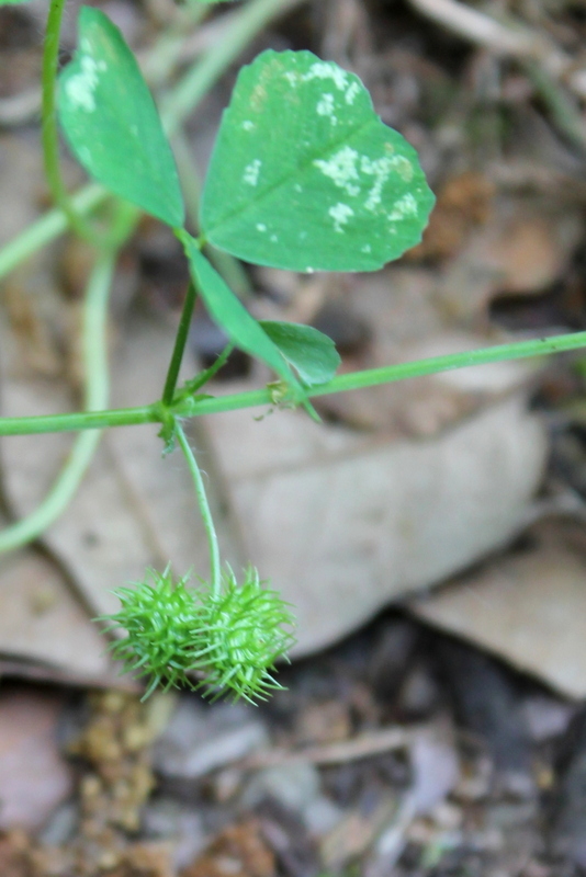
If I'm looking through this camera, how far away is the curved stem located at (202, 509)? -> around 0.079 m
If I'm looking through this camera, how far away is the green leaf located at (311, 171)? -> around 0.081 m
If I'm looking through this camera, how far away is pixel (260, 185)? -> around 0.081 m
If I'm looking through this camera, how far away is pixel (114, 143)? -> around 0.075 m
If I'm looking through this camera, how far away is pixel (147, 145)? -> around 0.078 m
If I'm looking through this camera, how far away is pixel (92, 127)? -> around 0.074 m
